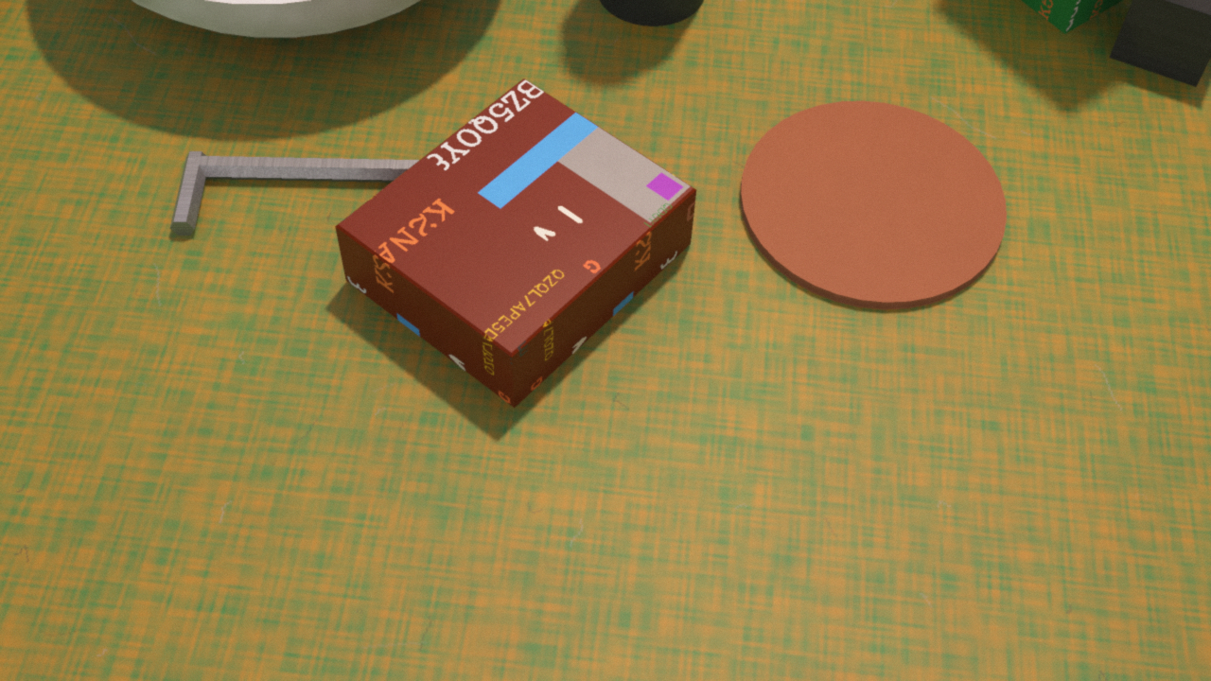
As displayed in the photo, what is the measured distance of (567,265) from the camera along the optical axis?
1.462ft

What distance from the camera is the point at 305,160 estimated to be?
1.630ft

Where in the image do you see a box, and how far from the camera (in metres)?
(517, 238), 0.451 metres

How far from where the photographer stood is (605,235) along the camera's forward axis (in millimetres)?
453

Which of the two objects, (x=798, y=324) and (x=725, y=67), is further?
(x=725, y=67)

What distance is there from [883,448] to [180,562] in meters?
0.210

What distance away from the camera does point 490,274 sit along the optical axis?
0.443m

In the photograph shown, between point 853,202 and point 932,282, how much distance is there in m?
0.040

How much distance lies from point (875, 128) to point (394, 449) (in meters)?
0.206

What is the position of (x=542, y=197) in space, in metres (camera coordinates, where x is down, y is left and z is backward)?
(-0.045, 0.020, -0.461)

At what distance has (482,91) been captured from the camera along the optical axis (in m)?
0.528

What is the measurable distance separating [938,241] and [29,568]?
0.299 meters

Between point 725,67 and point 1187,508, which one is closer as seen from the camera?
point 1187,508

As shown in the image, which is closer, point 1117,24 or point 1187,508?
point 1187,508

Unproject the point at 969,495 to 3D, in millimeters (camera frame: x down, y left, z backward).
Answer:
(46, -108, -436)

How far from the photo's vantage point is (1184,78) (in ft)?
1.758

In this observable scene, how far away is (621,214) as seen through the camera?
458 mm

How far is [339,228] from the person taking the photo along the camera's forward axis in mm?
453
